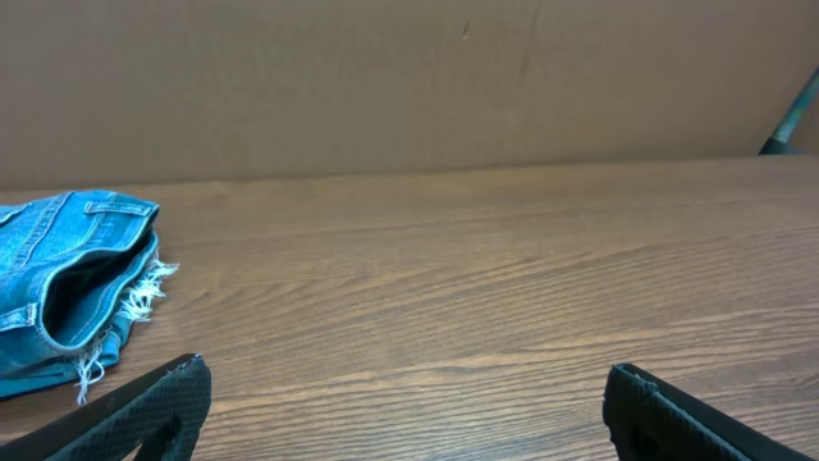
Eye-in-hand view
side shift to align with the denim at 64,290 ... 23.5 cm left.
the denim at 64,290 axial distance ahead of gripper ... 16.3 cm.
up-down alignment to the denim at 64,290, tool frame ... 8.7 cm down.
